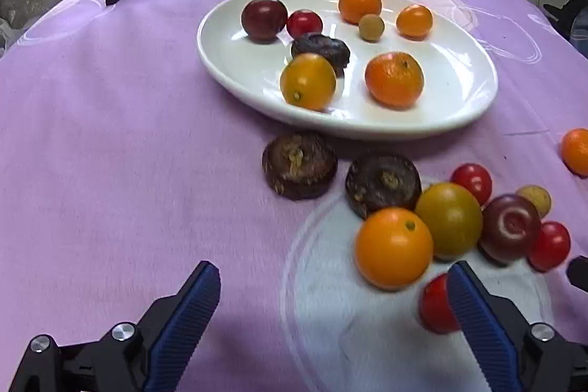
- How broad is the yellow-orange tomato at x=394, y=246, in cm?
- roughly 3.4 cm
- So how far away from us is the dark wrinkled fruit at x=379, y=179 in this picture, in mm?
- roughly 174 mm
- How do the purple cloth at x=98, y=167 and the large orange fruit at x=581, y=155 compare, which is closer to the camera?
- the purple cloth
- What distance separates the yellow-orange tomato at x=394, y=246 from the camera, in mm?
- roughly 133 mm
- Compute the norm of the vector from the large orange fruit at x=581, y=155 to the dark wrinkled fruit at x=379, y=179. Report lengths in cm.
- roughly 19.6 cm
